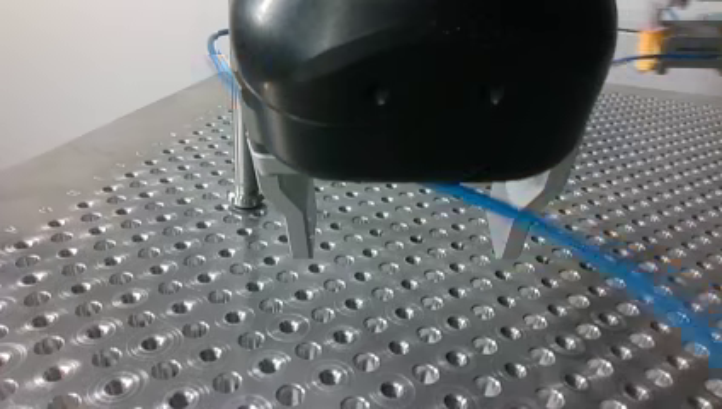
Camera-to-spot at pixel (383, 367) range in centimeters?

17.2

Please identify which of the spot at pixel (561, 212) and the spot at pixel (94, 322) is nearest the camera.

spot at pixel (94, 322)

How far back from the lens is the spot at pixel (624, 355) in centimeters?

19.2

